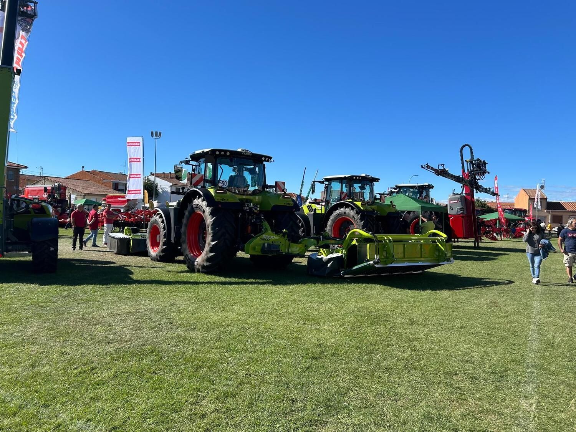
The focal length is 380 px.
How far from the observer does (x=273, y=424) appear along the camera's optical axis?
7.41ft

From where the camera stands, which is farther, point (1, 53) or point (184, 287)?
point (1, 53)

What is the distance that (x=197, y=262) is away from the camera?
23.7 feet

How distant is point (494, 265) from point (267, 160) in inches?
252

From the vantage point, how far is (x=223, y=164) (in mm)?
7977

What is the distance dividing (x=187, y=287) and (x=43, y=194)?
23879 mm

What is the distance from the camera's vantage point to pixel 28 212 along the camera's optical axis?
7.62 m

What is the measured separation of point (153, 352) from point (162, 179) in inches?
2088

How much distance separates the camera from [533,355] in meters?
3.40

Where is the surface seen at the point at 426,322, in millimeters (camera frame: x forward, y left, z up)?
(4340, -1576, -1207)

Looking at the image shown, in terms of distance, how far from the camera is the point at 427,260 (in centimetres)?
691

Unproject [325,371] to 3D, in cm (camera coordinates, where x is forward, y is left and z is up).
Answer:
(300, -29, -122)

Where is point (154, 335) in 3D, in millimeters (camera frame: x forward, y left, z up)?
(3713, 1292, -1156)

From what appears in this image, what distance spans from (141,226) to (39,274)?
1309cm

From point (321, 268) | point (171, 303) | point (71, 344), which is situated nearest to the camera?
point (71, 344)

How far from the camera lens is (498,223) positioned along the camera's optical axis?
26641mm

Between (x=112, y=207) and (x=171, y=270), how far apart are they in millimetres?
15654

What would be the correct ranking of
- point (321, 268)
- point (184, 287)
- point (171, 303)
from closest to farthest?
point (171, 303) → point (184, 287) → point (321, 268)

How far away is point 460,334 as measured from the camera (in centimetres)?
394

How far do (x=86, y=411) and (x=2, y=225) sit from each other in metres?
5.29

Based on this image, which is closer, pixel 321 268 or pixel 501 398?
pixel 501 398

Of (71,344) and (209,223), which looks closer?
(71,344)

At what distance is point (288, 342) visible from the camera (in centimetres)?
358
